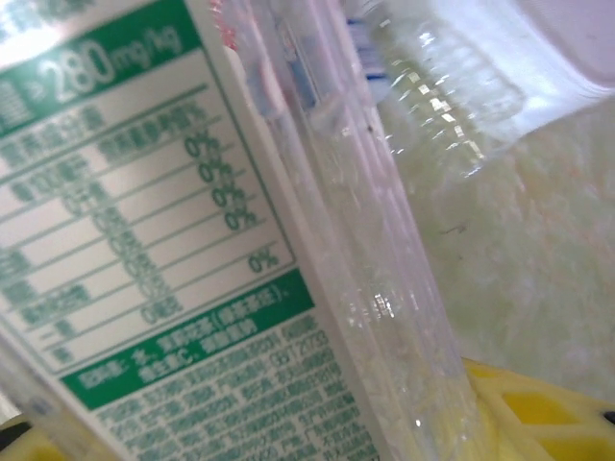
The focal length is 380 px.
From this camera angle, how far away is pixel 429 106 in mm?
303

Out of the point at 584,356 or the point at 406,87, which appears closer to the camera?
the point at 406,87

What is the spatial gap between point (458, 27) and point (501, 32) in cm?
2.8

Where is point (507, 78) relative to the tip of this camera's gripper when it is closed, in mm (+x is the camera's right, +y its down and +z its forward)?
(138, -145, 169)

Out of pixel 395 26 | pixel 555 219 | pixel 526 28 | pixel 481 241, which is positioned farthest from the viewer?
pixel 555 219

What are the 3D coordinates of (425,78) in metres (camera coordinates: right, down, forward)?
(0.093, -0.124, 0.301)

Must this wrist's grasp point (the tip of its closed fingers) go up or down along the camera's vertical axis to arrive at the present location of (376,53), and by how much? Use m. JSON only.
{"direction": "up", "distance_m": 0.149}

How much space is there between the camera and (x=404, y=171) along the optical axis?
293 mm

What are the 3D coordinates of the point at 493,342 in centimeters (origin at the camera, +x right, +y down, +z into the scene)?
(14.7, 8.9, 29.8)

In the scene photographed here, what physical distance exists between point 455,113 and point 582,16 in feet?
0.324

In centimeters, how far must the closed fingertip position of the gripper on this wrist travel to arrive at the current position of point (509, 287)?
27.2

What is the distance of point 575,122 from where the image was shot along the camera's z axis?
14.03 inches

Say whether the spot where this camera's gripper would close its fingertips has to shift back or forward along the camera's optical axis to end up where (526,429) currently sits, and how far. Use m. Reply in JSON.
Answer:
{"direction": "back", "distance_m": 0.036}

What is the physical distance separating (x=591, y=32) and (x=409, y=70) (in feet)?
0.385

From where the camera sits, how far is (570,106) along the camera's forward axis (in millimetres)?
254

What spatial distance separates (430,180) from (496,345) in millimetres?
143

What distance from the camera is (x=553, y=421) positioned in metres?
0.060

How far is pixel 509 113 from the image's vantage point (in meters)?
0.285

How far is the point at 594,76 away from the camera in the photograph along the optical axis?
235 mm

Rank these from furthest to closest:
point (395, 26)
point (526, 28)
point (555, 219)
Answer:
point (555, 219) > point (395, 26) > point (526, 28)

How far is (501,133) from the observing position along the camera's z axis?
0.310 metres

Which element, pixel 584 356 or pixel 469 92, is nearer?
pixel 469 92

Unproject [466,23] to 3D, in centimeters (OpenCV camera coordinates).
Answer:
(10.6, -14.1, 25.1)

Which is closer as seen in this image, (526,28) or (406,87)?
(526,28)

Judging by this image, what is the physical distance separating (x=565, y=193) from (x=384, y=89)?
22.4cm

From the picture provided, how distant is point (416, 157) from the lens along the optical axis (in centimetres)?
29.8

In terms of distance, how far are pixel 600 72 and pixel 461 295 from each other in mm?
175
